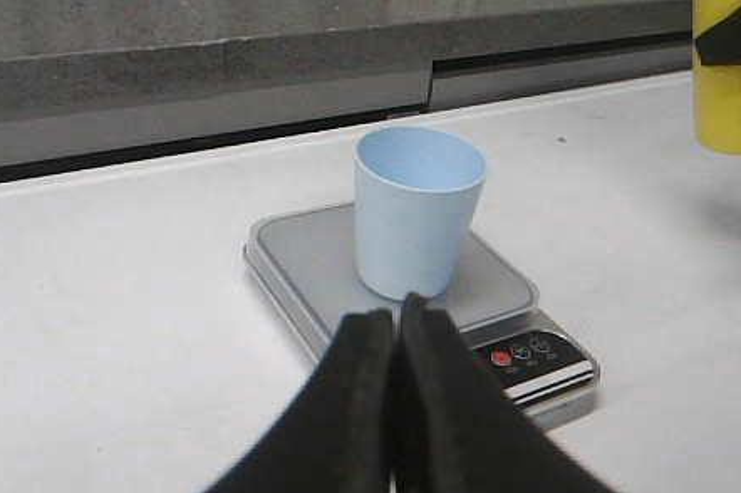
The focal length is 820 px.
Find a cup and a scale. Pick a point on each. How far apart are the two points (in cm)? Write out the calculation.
Cup: pixel (419, 175), depth: about 49.1 cm
Scale: pixel (300, 254), depth: about 50.2 cm
Gap across the image: about 8.7 cm
Depth gap = 50.2 - 49.1 = 1.1 cm
Straight-line distance = sqrt(gap across the image^2 + depth gap^2) = sqrt(8.7^2 + 1.1^2) = 8.8 cm
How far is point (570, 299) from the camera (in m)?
0.56
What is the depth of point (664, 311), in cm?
55.5
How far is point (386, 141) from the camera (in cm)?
47.8
